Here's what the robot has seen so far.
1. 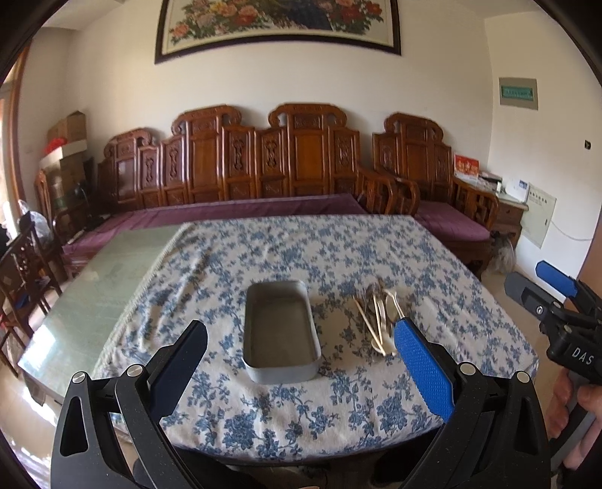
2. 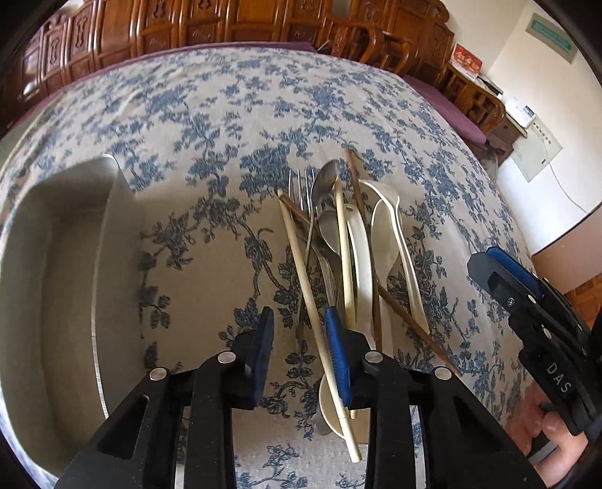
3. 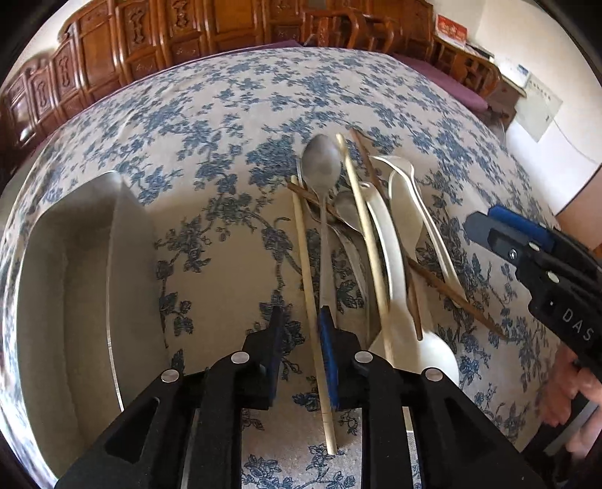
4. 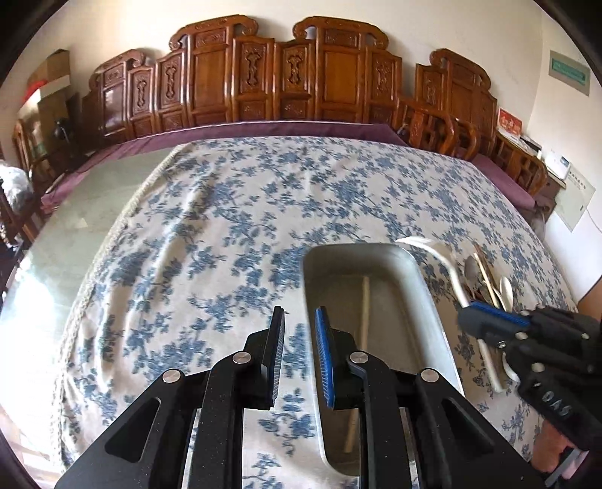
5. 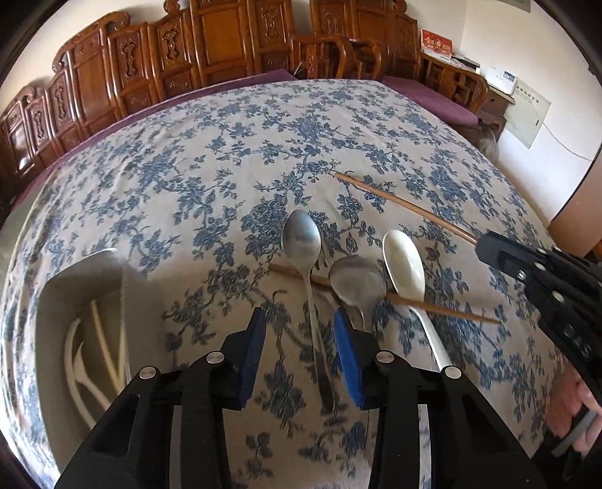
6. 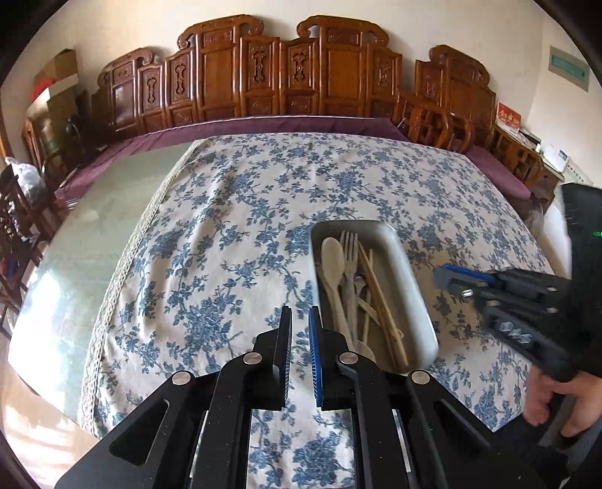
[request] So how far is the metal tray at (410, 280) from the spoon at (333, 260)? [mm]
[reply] 101
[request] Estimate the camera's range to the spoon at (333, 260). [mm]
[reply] 289
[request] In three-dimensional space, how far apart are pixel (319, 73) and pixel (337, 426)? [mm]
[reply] 1427
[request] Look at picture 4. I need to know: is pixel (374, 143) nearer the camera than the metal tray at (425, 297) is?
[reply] No
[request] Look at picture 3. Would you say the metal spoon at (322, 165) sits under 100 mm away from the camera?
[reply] No
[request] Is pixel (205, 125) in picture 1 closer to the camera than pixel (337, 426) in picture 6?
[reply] No
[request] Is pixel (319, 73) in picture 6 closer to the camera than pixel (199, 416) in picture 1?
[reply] No
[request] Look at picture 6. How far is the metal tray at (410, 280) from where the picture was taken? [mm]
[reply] 261
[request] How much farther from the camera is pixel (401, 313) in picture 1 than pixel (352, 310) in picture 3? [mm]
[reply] 316
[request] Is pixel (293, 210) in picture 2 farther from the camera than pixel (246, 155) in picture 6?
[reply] No
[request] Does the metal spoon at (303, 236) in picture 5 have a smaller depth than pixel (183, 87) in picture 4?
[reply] Yes
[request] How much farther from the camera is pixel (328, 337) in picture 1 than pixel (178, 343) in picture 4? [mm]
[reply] 218
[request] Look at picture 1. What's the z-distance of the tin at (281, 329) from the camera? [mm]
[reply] 437
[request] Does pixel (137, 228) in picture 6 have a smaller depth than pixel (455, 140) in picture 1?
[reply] Yes
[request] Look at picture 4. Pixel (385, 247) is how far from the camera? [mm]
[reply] 240
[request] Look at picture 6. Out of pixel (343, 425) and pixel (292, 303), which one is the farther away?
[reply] pixel (292, 303)
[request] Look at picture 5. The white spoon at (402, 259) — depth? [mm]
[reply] 171
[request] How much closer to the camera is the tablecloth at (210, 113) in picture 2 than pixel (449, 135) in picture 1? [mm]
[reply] 1187
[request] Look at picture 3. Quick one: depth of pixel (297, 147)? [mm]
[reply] 198
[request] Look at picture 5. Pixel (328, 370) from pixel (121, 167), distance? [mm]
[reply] 402
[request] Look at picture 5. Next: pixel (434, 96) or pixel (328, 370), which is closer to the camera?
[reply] pixel (328, 370)
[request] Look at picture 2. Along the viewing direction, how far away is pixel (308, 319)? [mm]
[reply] 146
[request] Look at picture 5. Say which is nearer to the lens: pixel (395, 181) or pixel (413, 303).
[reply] pixel (413, 303)
